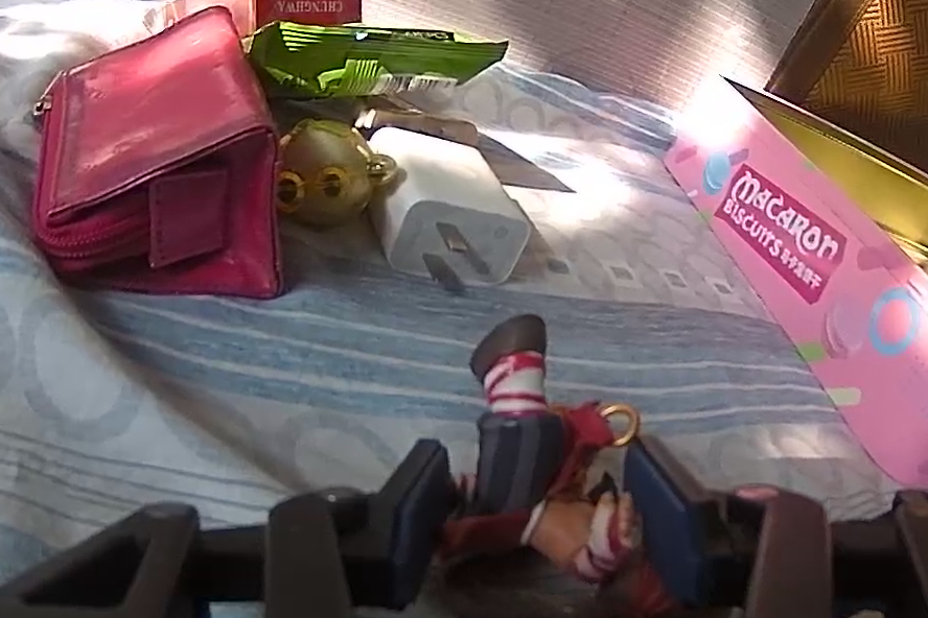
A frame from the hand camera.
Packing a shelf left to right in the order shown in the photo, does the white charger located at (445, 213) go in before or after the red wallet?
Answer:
after
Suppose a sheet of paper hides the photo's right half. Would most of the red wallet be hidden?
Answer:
no
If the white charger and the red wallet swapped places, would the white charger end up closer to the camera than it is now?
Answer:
yes
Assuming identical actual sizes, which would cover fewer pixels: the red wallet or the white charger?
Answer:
the white charger
